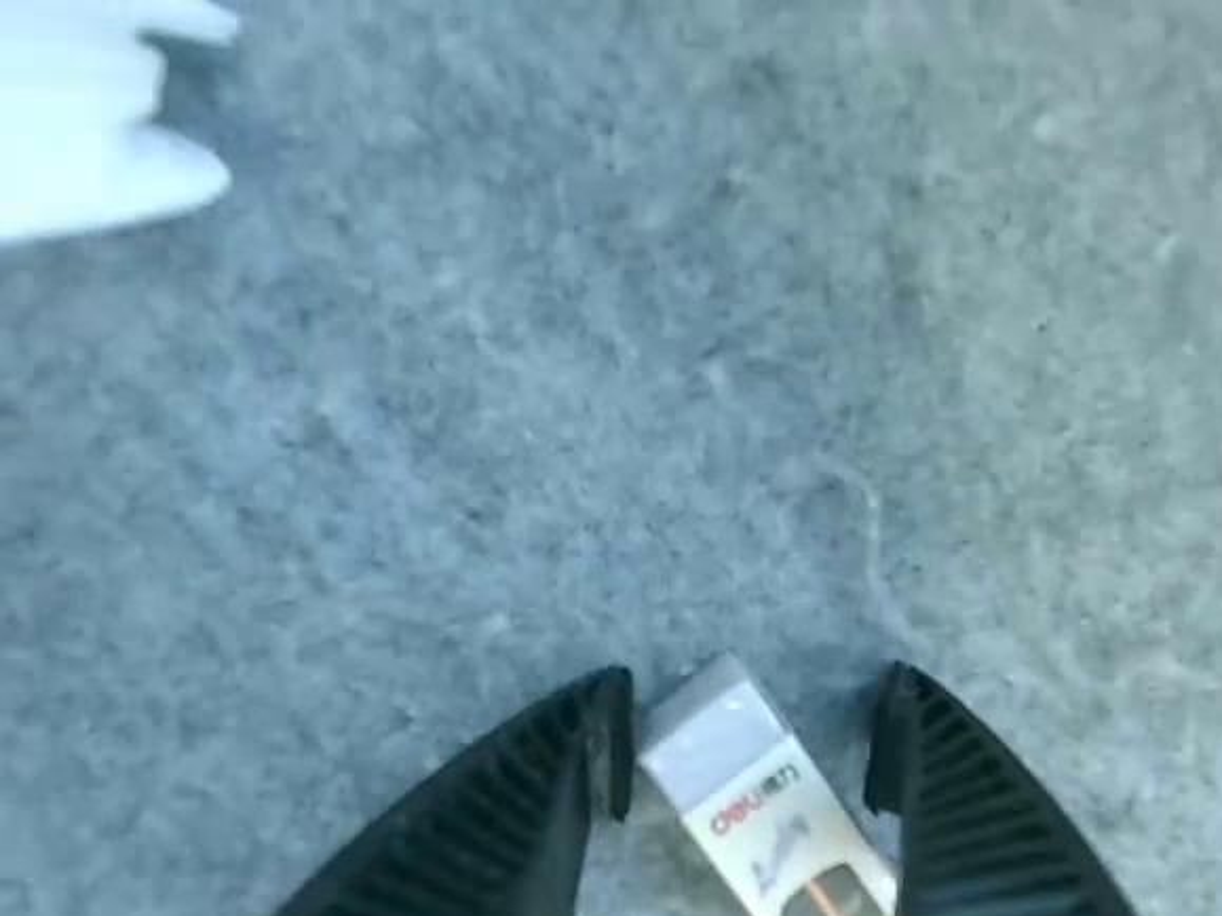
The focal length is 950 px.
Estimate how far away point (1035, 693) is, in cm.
12.5
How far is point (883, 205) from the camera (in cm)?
12.0
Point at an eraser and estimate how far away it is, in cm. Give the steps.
Position in the image: (771, 845)
Edge pixels: (728, 888), (841, 804)
Apparent size = √((841 - 728)² + (888 - 804)²) = 141 px
Actual size ≈ 1.6 cm
Distance from the camera = focal length · actual size / apparent size = 950 · 1.6 / 141 = 10.8 cm
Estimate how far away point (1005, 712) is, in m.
0.125
